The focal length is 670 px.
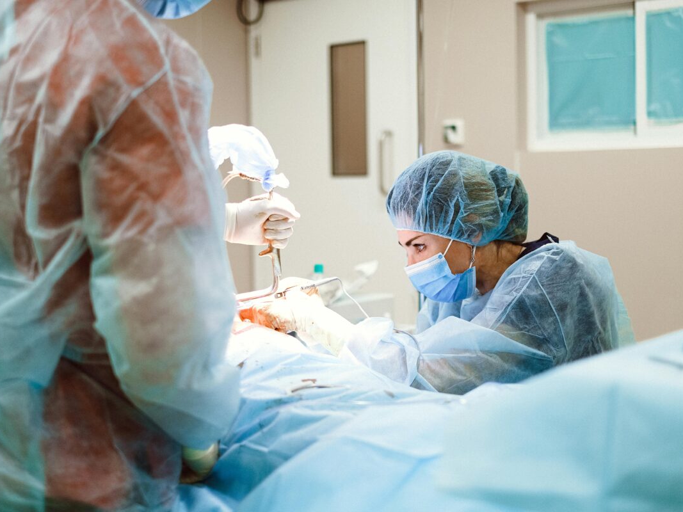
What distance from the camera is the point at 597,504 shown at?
64 cm

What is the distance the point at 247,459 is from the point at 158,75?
0.56 meters

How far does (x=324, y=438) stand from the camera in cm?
90

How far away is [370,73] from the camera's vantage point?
356cm

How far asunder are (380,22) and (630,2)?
1.23m

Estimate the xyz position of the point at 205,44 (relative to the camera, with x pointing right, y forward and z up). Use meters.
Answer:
(-0.73, 3.62, 1.14)

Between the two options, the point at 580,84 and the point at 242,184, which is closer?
the point at 580,84

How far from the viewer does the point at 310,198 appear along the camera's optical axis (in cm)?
382

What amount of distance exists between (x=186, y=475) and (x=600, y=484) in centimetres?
62

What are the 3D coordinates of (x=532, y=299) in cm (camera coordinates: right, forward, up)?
(45, 156, -10)

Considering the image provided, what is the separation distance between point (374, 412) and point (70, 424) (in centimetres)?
40

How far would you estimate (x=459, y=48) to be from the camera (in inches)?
129

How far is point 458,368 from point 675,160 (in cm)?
192

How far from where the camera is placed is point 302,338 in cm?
185

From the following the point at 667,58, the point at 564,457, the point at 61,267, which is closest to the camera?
the point at 564,457

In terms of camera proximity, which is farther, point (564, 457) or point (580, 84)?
point (580, 84)

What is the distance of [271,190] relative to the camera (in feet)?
5.55

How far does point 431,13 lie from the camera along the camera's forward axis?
11.0ft

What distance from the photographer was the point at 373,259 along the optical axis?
3.62m

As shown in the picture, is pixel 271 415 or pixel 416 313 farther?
pixel 416 313

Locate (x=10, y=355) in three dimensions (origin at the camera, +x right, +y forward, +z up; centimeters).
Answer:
(-42, 85, -13)

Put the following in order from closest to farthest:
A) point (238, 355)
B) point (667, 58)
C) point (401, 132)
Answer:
point (238, 355), point (667, 58), point (401, 132)

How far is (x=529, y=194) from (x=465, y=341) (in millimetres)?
1818
